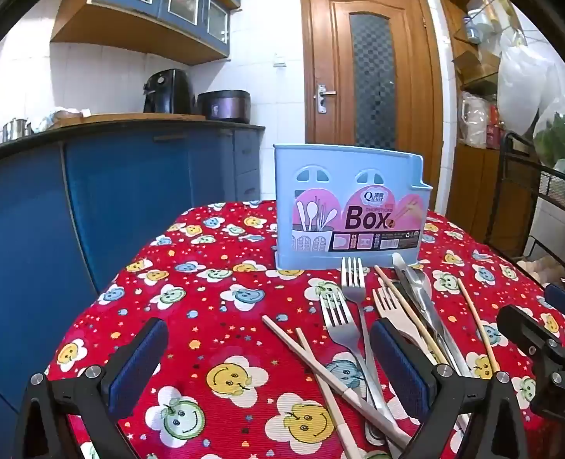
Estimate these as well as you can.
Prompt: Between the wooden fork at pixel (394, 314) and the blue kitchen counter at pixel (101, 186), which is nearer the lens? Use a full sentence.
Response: Between the blue kitchen counter at pixel (101, 186) and the wooden fork at pixel (394, 314), the one more in the foreground is the wooden fork.

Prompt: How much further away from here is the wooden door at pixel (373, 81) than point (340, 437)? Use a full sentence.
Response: The offset in depth of the wooden door at pixel (373, 81) relative to point (340, 437) is 42.5 inches.

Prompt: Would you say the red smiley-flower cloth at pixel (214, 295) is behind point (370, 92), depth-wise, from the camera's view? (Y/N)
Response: N

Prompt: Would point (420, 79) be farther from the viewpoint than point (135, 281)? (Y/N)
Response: Y

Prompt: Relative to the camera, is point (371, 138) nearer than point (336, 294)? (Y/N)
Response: N

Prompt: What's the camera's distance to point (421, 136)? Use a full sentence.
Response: Point (421, 136) lies at roughly 47.9 inches from the camera.

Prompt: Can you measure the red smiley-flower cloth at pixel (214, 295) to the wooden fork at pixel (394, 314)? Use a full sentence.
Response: The real-world distance between the red smiley-flower cloth at pixel (214, 295) and the wooden fork at pixel (394, 314) is approximately 6.4 inches.

